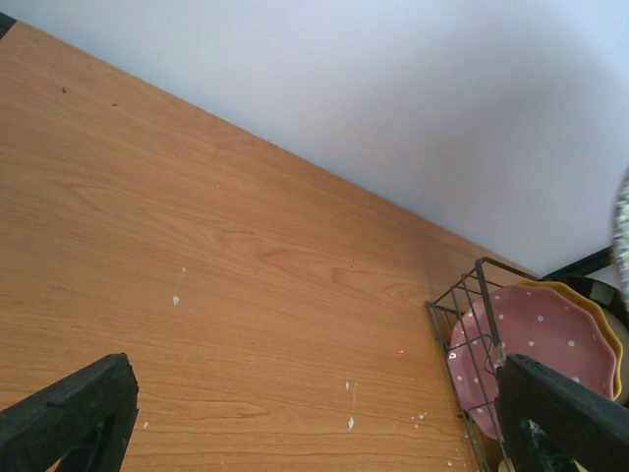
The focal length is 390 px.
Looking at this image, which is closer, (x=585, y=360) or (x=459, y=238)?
(x=585, y=360)

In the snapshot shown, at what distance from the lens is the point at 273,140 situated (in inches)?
22.95

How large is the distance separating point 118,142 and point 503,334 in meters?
0.525

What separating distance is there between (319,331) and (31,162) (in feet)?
1.086

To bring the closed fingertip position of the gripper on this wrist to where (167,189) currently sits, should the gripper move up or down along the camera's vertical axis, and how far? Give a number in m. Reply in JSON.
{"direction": "up", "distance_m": 0.087}

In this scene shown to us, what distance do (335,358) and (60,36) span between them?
49.5 cm

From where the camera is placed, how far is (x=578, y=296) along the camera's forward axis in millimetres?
476

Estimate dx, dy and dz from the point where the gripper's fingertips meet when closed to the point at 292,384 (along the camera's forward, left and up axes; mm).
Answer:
(289, 20, -113)

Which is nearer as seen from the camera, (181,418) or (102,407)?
(102,407)

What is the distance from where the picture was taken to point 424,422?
0.465m

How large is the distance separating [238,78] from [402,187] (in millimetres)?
336

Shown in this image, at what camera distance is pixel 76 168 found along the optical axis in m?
0.367

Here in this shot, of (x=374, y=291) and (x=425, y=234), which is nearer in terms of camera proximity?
(x=374, y=291)

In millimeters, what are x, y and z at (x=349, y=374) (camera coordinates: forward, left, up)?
(435, -43, -155)

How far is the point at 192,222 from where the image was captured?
41.5 centimetres

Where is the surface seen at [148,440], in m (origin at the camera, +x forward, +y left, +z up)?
(0.287, 0.122, -0.153)

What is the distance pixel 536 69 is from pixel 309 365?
1.592 ft

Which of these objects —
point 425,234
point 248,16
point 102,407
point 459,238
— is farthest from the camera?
point 459,238

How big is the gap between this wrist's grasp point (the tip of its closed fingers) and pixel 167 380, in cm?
26.6

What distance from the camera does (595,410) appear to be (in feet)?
0.210

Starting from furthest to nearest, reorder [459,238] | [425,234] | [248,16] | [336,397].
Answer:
1. [459,238]
2. [425,234]
3. [248,16]
4. [336,397]

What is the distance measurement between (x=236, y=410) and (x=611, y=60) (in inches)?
24.86

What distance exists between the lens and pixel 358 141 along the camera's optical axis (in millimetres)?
594

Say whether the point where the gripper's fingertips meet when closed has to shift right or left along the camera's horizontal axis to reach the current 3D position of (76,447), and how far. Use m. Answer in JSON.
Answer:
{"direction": "left", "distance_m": 0.050}

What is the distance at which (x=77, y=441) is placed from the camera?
73mm

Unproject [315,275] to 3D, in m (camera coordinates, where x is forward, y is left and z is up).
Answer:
(0.485, -0.006, -0.049)

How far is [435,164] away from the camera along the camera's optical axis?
2.106 ft
